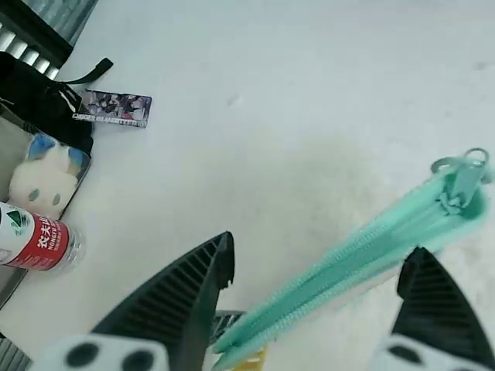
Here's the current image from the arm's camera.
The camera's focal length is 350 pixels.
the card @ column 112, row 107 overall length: 95 mm
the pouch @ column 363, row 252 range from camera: 157 mm
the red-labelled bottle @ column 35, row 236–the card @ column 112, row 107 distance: 205 mm
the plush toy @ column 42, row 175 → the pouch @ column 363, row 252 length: 434 mm
